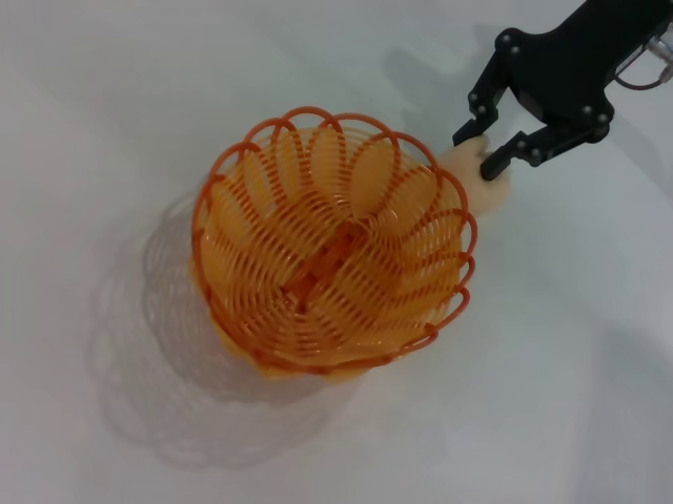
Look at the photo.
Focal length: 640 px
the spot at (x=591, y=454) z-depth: 35.2 cm
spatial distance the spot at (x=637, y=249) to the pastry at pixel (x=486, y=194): 15.7 cm
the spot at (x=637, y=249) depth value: 49.0 cm
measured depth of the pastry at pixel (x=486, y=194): 41.4 cm
